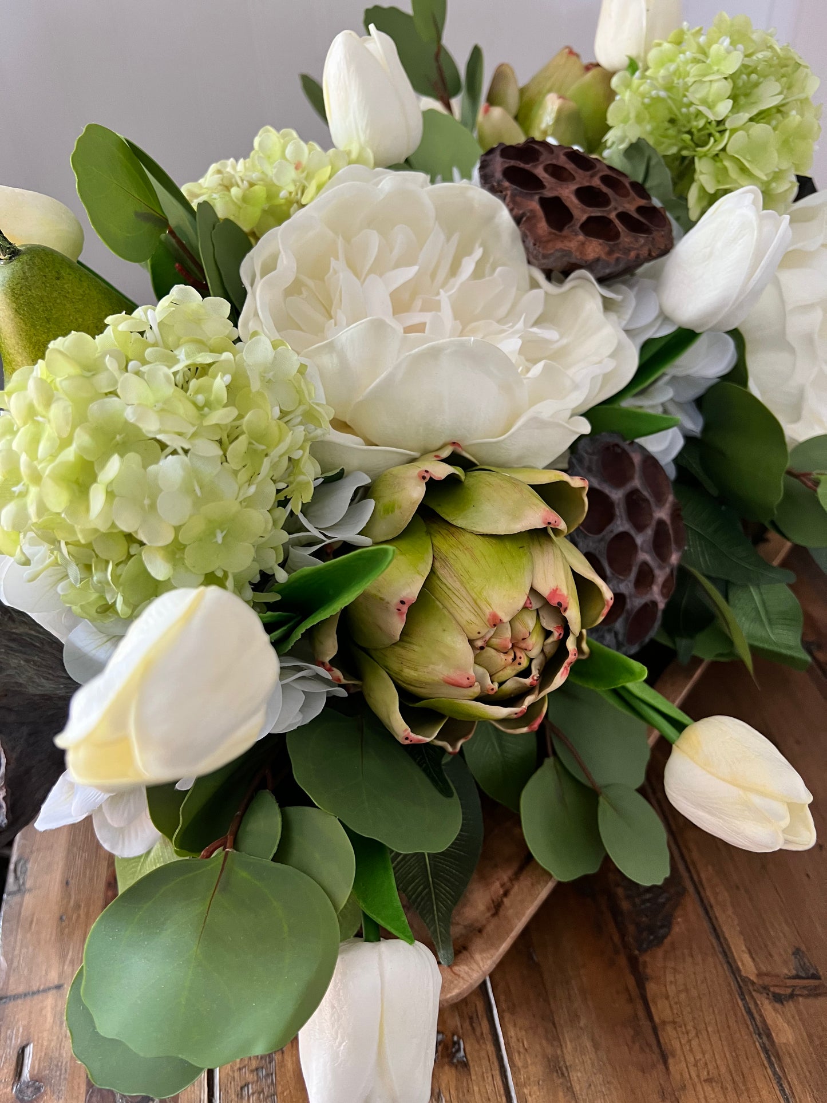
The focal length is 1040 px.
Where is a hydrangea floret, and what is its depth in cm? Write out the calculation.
Position in the image: (267, 180)
Opposite edges: (192, 202), (346, 153)
Size in pixels = √((346 − 192)² + (202 − 153)²) = 162 px
Actual size ≈ 6.1 cm
Distance from the camera = focal length × actual size ÷ size in pixels = 1040 × 6.1 ÷ 162 = 39.2 cm
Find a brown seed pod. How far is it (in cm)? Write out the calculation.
Position in the image: (629, 536)
Opposite edges: (613, 433), (640, 647)
Size in pixels = √((640 − 613)² + (647 − 433)²) = 216 px
Actual size ≈ 8.3 cm
Distance from the camera = focal length × actual size ÷ size in pixels = 1040 × 8.3 ÷ 216 = 40.0 cm
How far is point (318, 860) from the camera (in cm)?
32.2
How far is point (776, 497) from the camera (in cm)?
44.3
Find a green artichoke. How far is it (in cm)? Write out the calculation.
Position in the image: (466, 599)
Opposite edges: (398, 738), (533, 469)
Size in pixels = √((533 − 398)² + (738 − 469)²) = 301 px
Actual size ≈ 9.6 cm
Distance from the camera = focal length × actual size ÷ size in pixels = 1040 × 9.6 ÷ 301 = 33.2 cm
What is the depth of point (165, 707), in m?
0.229
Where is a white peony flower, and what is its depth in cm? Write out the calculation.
Position in the image: (431, 324)
Opposite edges: (259, 241), (600, 400)
Size in pixels = √((600 − 259)² + (400 − 241)²) = 376 px
Actual size ≈ 13.2 cm
Distance from the camera = focal length × actual size ÷ size in pixels = 1040 × 13.2 ÷ 376 = 36.5 cm
